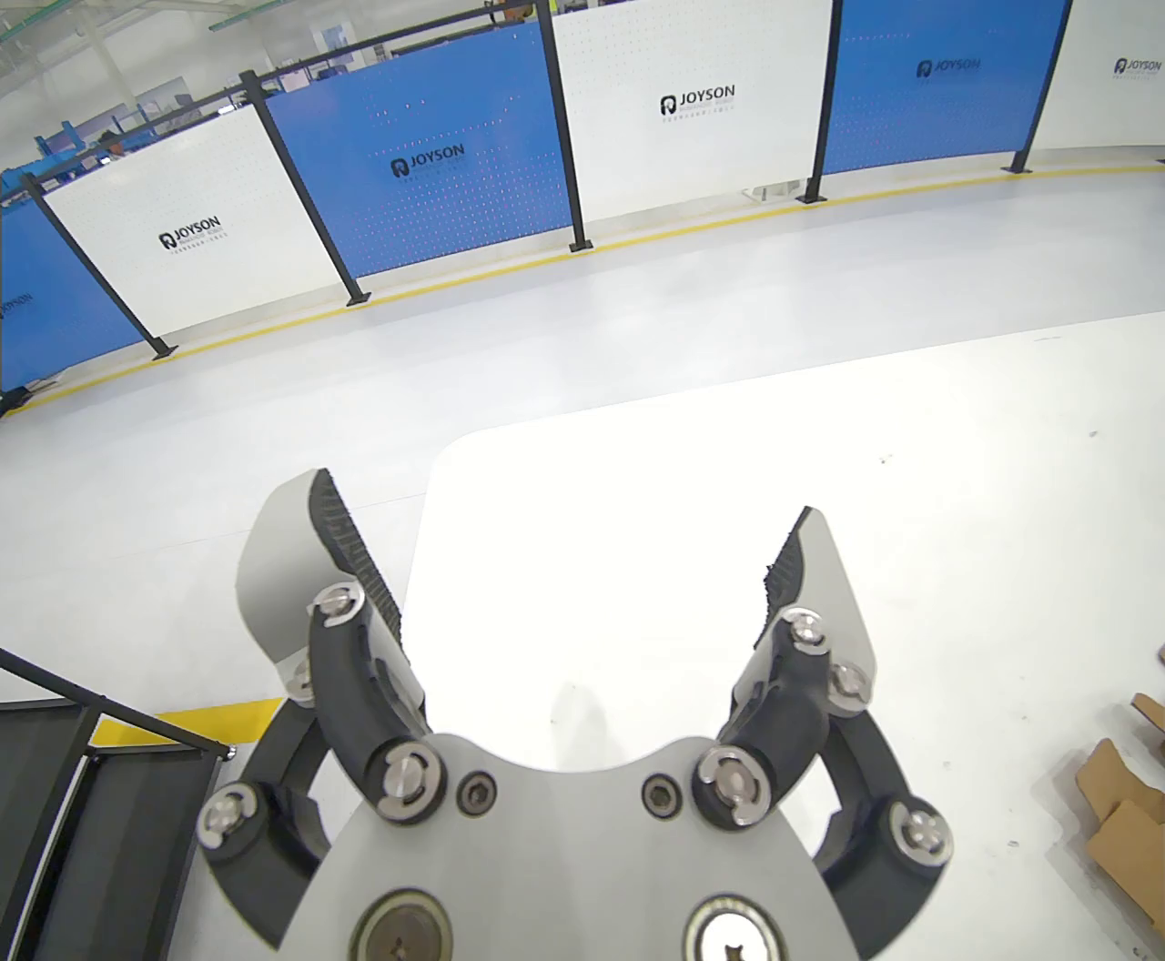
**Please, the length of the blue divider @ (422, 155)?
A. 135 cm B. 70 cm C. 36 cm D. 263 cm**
A. 135 cm

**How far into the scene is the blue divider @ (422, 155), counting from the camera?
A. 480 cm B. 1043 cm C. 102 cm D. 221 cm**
D. 221 cm

